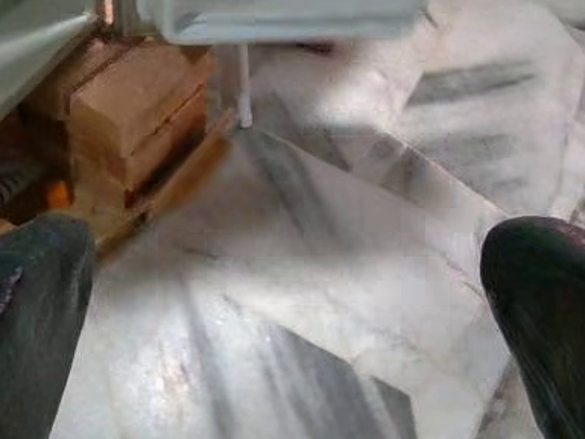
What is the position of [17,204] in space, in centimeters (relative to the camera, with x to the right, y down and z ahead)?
(-40.6, -2.2, 88.5)

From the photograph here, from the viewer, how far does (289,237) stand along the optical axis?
0.971 meters

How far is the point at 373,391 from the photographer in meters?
0.865

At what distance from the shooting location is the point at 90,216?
897 millimetres

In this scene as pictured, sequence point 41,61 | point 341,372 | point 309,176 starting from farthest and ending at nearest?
1. point 309,176
2. point 341,372
3. point 41,61

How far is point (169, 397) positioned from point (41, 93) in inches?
17.23

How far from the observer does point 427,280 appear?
981 mm

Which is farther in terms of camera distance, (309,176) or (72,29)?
(309,176)

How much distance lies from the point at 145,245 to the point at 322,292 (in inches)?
10.84

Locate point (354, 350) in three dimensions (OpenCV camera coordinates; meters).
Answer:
(0.088, 0.187, 0.891)

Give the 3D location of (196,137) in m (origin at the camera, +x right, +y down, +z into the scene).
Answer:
(-0.156, -0.133, 0.993)

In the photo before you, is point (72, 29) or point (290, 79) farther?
point (290, 79)

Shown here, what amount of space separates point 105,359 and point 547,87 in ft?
3.437

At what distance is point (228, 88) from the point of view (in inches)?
43.99

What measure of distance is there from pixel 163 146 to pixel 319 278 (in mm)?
307

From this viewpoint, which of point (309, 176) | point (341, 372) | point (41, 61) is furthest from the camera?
point (309, 176)

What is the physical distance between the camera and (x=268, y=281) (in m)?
0.922

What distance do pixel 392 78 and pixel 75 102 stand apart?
0.672 meters

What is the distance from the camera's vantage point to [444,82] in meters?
1.259

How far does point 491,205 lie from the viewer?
1.094 meters

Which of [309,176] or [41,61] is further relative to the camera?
[309,176]

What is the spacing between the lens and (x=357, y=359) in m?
0.885

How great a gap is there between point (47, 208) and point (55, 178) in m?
0.053
